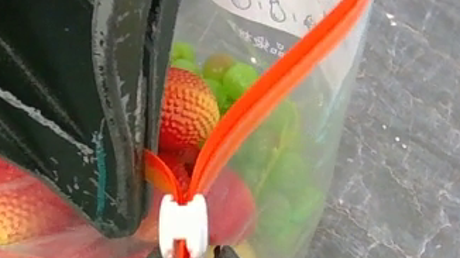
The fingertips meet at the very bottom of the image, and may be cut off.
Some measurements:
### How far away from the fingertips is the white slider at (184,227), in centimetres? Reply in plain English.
Straight-line range from the fingertips to the white slider at (184,227): 1.3 centimetres.

